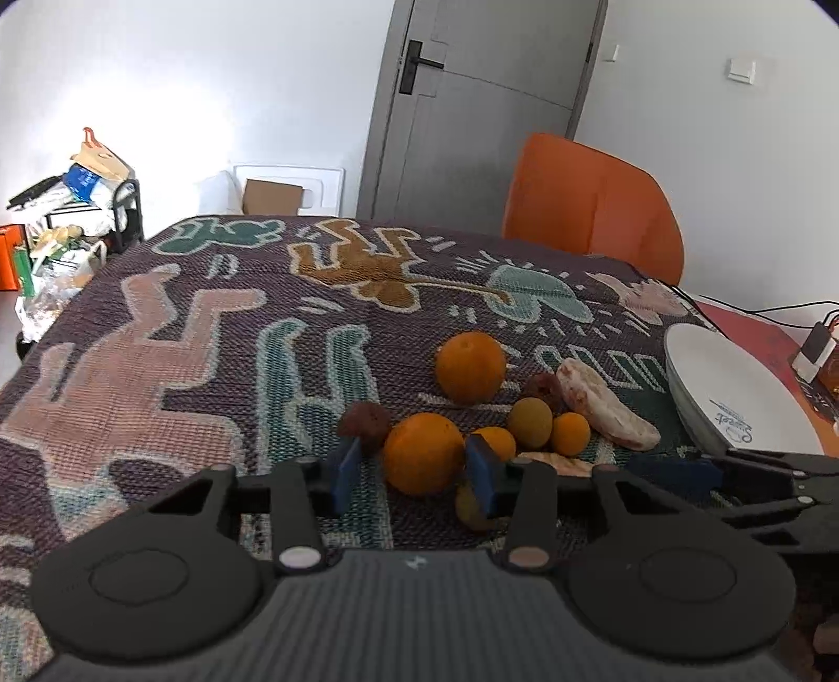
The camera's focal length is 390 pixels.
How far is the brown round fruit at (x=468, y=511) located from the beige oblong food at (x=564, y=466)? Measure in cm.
6.3 centimetres
